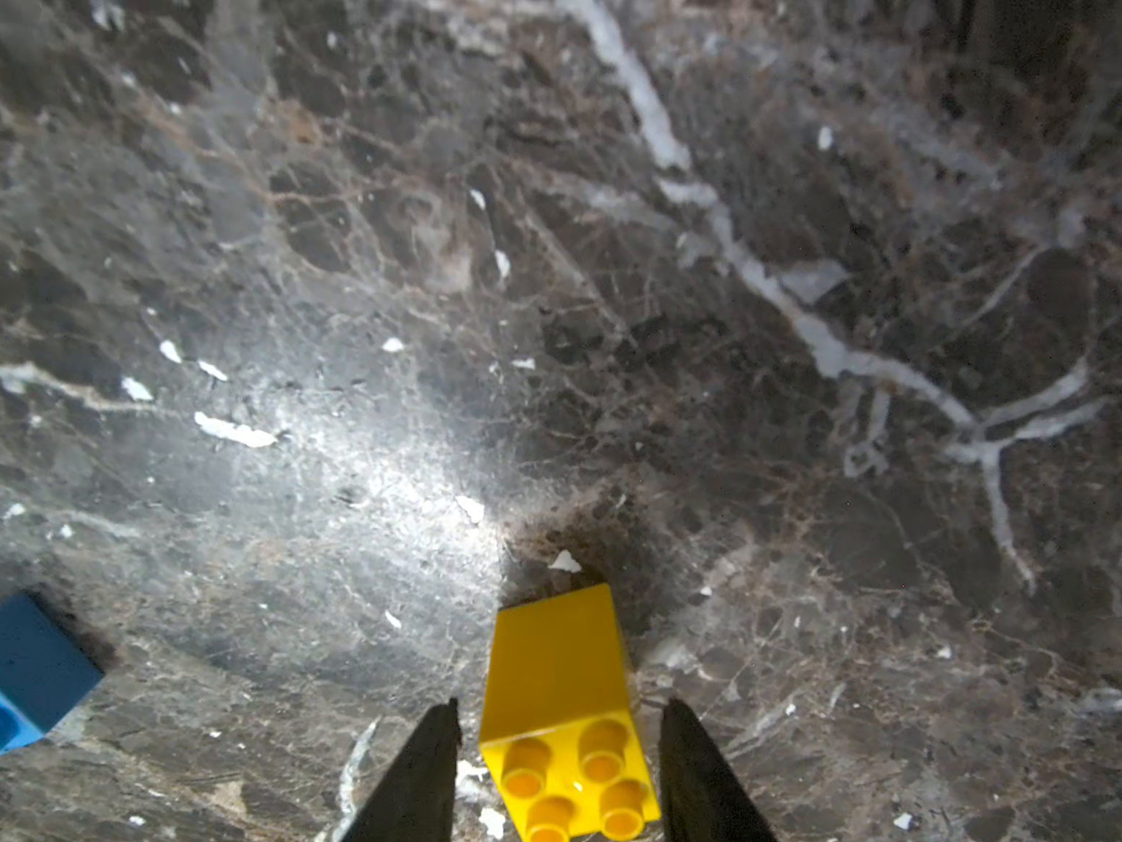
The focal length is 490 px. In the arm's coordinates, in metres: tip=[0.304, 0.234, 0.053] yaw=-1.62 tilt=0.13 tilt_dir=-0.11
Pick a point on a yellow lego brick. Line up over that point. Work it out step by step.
Yellow lego brick: pixel (566, 725)
Where the gripper would land: (552, 693)
Gap right in the image ≈ 0.003 m
Gap up in the image ≈ -0.002 m
Image right, in the arm's axes = (cos(yaw), sin(yaw)) = (cos(-1.62), sin(-1.62)) = (-0.049, -0.999)
Image up, in the arm's axes = (-sin(yaw), cos(yaw)) = (0.999, -0.049)
Move = gap right · image right + gap up · image up = 0.003 · (-0.049, -0.999) + (-0.002) · (0.999, -0.049) = (-0.002, -0.003) m
Target = tip + move = (0.304, 0.234) + (-0.002, -0.003) = (0.302, 0.231) m
Distance to move = √((-0.002)² + (-0.003)²) = 0.004 m
Lined up before moving (within 0.02 m)? 0.004 < 0.02, so yes
